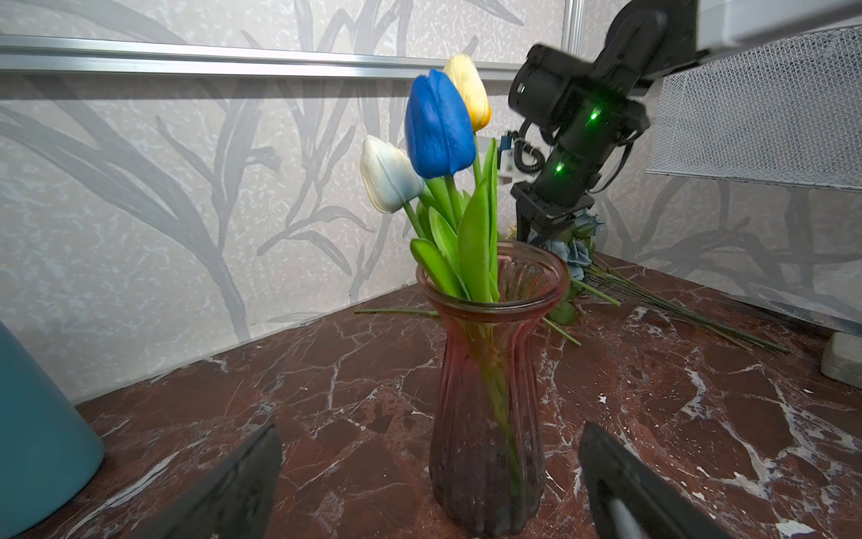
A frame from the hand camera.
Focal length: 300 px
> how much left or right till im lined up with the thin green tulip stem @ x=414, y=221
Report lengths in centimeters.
1.0 left
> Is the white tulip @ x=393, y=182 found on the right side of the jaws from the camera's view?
No.
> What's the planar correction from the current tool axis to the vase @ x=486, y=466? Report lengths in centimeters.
4.3 right / 13.7 down
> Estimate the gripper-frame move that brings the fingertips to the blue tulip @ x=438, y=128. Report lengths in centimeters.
0.4 right / 8.0 up / 7.3 forward
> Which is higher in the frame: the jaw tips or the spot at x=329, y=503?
The jaw tips.
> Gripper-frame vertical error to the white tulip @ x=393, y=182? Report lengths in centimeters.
5.0 up
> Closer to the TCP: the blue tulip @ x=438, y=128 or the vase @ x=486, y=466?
blue tulip
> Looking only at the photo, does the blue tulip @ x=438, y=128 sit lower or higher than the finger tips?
Higher.
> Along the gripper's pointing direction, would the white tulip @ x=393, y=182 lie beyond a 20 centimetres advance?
No.
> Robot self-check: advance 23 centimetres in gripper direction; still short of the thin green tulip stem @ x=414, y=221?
No.
